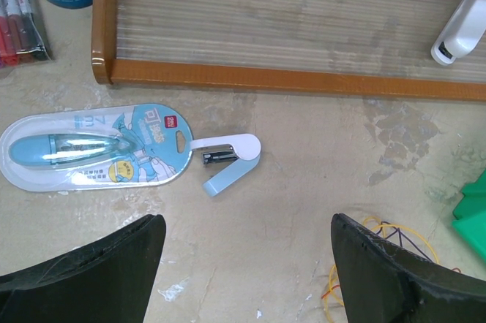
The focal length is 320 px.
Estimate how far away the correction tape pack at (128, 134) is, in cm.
30.8
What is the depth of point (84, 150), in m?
0.281
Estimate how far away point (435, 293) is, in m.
0.062
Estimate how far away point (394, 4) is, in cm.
38.2
